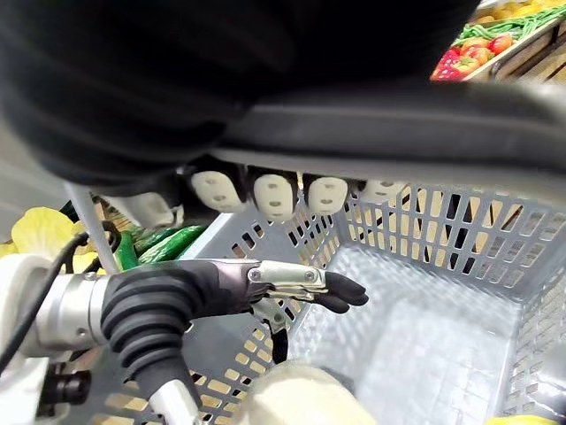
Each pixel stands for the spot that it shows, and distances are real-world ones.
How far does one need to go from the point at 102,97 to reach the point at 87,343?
18.1 centimetres

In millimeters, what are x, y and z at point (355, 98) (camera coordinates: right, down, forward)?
(16, -26, 55)

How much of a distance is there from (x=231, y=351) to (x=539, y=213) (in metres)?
0.325

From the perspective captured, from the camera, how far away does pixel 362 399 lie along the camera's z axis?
1.020 feet

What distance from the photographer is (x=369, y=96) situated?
0.178ft

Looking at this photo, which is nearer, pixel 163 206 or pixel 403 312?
pixel 163 206

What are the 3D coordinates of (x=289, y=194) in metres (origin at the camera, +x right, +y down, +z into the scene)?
(0.004, -0.009, 0.086)

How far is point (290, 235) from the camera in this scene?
333mm

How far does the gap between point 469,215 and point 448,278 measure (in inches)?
3.47

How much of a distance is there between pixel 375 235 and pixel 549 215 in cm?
18.2

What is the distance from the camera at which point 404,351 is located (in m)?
0.308

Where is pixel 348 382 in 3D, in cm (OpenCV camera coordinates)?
(8.7, 19.2, 32.3)

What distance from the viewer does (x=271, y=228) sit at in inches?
12.06

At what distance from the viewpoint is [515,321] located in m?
0.287

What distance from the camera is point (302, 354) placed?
35.2cm

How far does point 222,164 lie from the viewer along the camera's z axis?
0.079 m

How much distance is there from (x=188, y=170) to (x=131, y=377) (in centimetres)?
13.5

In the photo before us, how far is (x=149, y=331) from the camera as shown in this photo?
0.156 meters

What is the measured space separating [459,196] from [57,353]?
0.358 meters

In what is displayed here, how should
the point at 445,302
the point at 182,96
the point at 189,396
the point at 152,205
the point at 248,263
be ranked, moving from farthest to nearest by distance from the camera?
1. the point at 445,302
2. the point at 248,263
3. the point at 189,396
4. the point at 152,205
5. the point at 182,96

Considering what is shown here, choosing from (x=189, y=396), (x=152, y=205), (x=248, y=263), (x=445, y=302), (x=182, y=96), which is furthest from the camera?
(x=445, y=302)

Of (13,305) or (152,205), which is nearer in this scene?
(152,205)

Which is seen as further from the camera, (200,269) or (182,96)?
(200,269)
